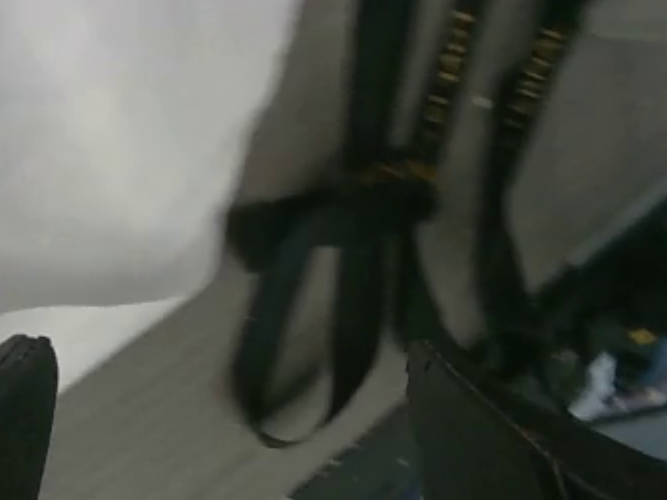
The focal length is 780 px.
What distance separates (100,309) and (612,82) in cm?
31.1

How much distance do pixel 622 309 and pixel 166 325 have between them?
322 mm

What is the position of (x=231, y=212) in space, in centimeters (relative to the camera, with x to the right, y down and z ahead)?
(-4.0, -1.5, 30.0)

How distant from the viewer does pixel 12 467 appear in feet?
0.381

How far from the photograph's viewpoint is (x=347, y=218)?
13.37 inches

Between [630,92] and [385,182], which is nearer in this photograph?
[385,182]

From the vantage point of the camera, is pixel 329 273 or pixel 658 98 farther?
pixel 658 98

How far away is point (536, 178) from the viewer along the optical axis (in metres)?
0.425

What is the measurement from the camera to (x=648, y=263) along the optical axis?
1.606 feet

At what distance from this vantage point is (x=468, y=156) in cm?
38.4

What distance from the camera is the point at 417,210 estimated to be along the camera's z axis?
0.366 meters

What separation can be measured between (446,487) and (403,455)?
1.010 ft

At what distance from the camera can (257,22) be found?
0.928 ft

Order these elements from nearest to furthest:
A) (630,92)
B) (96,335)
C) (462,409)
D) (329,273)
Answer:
(462,409)
(96,335)
(329,273)
(630,92)

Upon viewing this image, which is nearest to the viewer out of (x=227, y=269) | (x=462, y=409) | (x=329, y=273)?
(x=462, y=409)

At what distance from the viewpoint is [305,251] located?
0.332m

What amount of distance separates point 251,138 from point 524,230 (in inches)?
7.54

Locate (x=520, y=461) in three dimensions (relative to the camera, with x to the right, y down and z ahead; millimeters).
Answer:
(21, 24, 92)

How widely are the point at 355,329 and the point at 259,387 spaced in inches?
2.20

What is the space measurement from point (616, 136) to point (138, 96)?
1.001 feet

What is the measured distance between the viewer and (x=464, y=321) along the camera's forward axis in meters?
0.421

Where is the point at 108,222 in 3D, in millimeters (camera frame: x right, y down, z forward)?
(-79, -10, 266)

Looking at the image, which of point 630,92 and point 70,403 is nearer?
point 70,403
